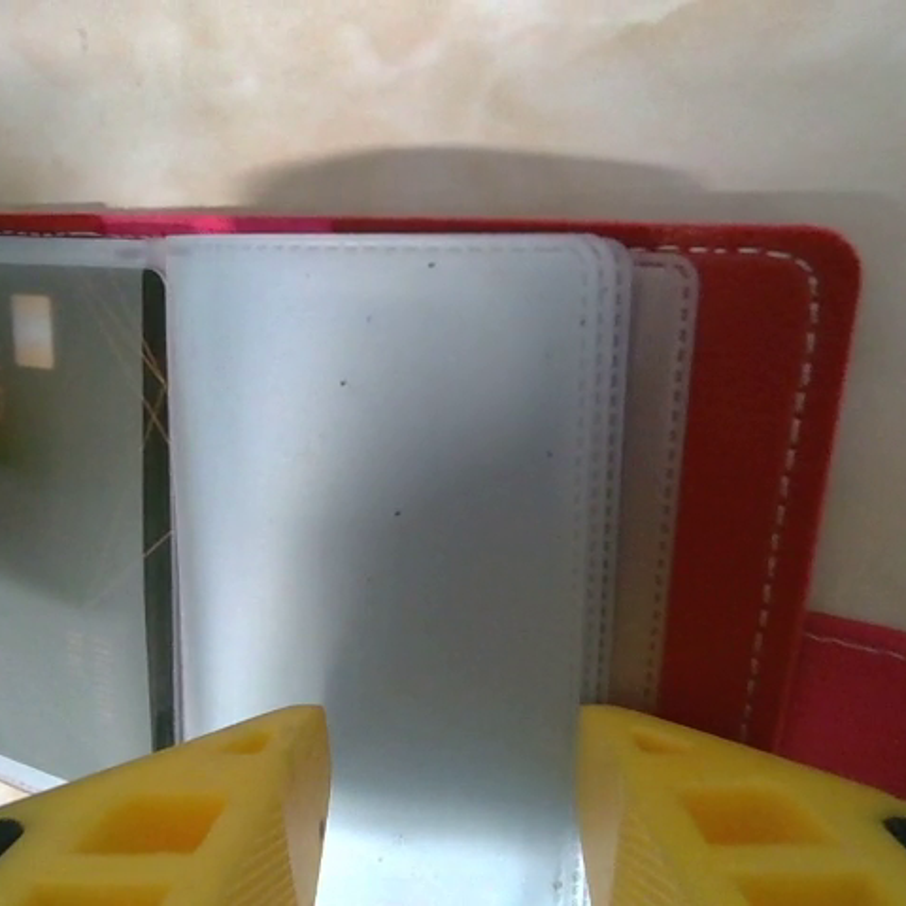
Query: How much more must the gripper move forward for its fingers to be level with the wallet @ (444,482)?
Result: The wallet @ (444,482) is 0.007 m ahead.
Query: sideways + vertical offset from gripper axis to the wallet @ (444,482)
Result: You'd move 0.001 m to the left and 0.033 m up.
